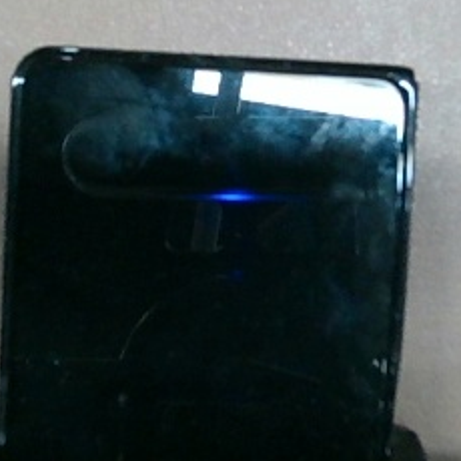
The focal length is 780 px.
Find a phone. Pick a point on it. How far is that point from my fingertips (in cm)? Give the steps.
Where the fingertips would meet: at (196, 460), depth ≈ 16.4 cm
Phone: at (209, 209), depth ≈ 13.3 cm
Forward = object depth - fingertip depth = 13.3 - 16.4 = -3.1 cm
Right of the fingertips ≈ 0.4 cm
Down from the fingertips ≈ -5.4 cm
Total distance = sqrt(forward^2 + right^2 + down^2) = sqrt((-3.1)^2 + 0.4^2 + (-5.4)^2) = 6.2 cm
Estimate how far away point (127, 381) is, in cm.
13.6
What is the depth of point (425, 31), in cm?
14.6
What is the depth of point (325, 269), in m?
0.134
